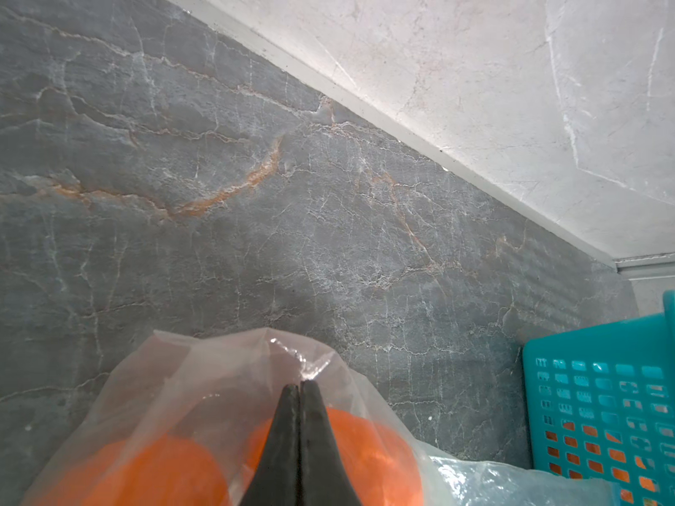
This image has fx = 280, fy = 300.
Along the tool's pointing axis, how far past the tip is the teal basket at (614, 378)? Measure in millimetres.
80mm
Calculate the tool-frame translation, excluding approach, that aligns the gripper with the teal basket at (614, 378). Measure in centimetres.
right by 23.1cm / down by 9.0cm
